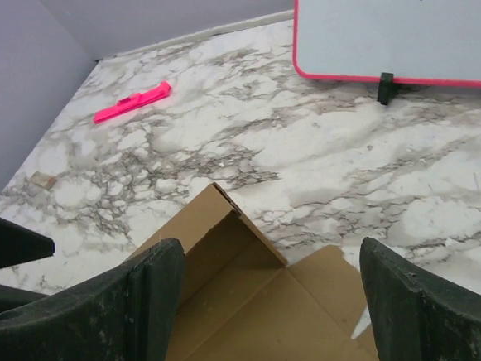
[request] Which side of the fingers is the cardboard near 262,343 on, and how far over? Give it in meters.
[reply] 0.013 meters left.
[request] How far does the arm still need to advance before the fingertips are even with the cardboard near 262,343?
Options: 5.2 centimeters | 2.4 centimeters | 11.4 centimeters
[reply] 2.4 centimeters
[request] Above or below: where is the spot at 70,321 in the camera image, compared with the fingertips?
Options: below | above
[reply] below
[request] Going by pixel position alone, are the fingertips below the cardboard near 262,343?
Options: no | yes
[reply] no
